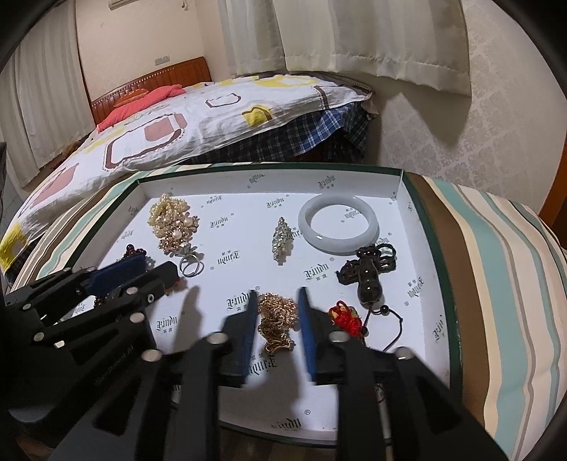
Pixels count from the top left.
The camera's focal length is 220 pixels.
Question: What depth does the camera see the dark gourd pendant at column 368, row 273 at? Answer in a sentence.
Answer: Looking through the camera, the dark gourd pendant at column 368, row 273 is about 13.0 centimeters away.

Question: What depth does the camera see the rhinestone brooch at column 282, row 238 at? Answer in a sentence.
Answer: Looking through the camera, the rhinestone brooch at column 282, row 238 is about 17.8 centimeters away.

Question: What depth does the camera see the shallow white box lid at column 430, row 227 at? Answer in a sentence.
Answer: Looking through the camera, the shallow white box lid at column 430, row 227 is about 12.9 centimeters away.

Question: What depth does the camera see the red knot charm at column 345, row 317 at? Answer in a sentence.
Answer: Looking through the camera, the red knot charm at column 345, row 317 is about 11.4 centimeters away.

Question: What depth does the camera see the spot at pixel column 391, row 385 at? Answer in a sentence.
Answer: Looking through the camera, the spot at pixel column 391, row 385 is about 5.8 centimeters away.

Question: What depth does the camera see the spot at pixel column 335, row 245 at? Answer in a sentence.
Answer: Looking through the camera, the spot at pixel column 335, row 245 is about 16.1 centimeters away.

